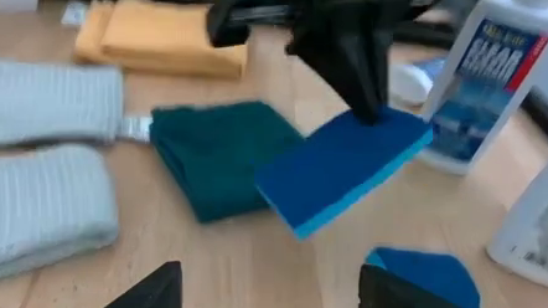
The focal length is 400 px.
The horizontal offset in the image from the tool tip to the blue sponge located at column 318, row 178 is 4.2 centimetres right.
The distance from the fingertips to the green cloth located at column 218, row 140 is 24.9 centimetres.
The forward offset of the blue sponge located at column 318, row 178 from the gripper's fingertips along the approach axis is 15.4 centimetres.
